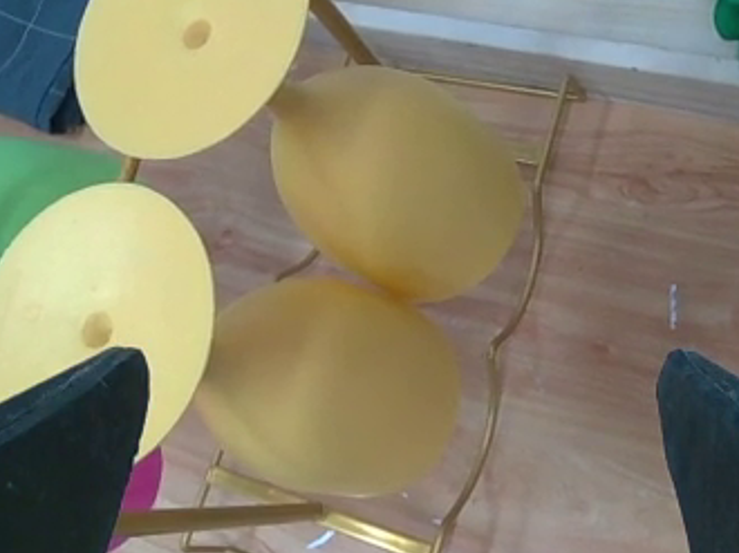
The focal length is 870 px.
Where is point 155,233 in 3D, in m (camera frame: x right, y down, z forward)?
(-0.052, -0.011, 0.219)

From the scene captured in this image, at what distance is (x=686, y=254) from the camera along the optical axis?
49.4 centimetres

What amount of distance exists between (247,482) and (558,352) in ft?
0.72

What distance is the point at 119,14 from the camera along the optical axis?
0.25 meters

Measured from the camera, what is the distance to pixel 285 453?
0.929 feet

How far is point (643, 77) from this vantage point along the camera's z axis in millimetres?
484

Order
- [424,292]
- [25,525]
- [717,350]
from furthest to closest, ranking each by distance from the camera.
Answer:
[717,350] → [424,292] → [25,525]

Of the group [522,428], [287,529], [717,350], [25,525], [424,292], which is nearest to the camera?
[25,525]

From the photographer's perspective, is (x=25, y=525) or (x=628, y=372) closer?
(x=25, y=525)

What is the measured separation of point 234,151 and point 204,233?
6.4 centimetres

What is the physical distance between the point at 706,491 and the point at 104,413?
0.299ft

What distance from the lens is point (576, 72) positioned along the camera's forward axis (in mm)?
513

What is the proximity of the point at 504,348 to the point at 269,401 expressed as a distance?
27.6 centimetres

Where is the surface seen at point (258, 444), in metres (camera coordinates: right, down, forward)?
(-0.034, 0.053, 0.279)

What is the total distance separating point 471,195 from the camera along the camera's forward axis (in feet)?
1.02

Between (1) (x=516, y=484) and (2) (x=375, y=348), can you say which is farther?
(1) (x=516, y=484)

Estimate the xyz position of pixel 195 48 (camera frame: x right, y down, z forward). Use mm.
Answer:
(-46, -61, 234)

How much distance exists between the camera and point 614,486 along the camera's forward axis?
18.92 inches

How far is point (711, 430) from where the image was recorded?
4.77 inches

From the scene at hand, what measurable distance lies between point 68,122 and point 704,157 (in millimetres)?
477

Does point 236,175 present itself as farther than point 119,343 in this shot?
Yes

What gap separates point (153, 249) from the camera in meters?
0.22

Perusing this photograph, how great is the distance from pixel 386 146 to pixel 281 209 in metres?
0.33
